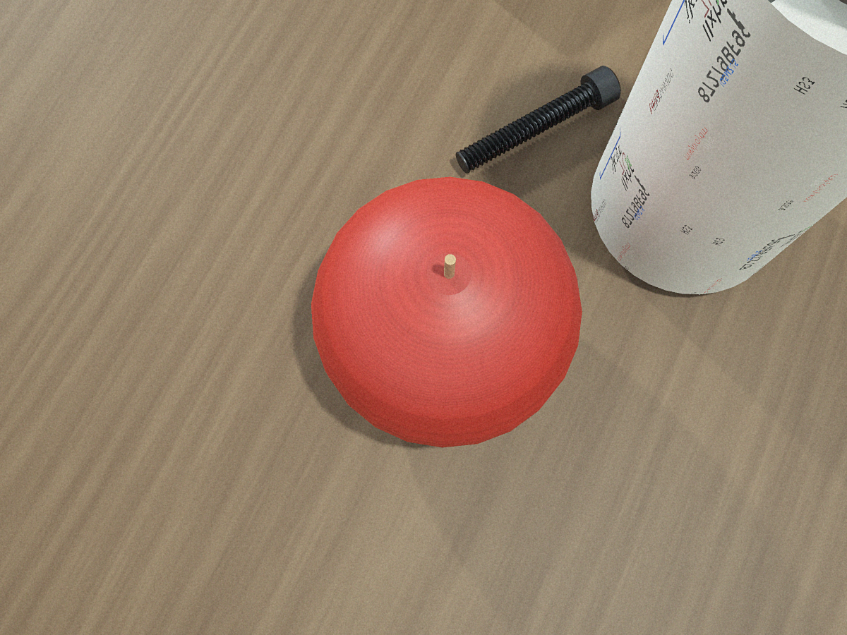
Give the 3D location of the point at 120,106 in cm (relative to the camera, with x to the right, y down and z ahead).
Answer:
(-10.2, -7.1, 28.4)

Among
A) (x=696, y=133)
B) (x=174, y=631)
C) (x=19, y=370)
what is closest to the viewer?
(x=696, y=133)

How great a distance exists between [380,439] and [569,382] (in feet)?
0.198

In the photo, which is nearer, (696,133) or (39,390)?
(696,133)

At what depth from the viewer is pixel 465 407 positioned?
20.3 cm

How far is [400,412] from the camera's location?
0.207 m

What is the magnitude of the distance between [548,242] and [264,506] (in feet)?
0.377

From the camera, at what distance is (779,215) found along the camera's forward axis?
198 millimetres

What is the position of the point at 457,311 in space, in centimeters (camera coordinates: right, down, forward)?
(0.8, -0.1, 19.6)

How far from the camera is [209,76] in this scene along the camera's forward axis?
0.942 ft

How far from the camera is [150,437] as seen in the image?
0.836ft

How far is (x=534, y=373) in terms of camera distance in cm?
20.4

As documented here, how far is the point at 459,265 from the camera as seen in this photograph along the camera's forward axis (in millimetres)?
198

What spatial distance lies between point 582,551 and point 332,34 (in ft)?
0.619

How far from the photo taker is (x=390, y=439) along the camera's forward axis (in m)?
0.254

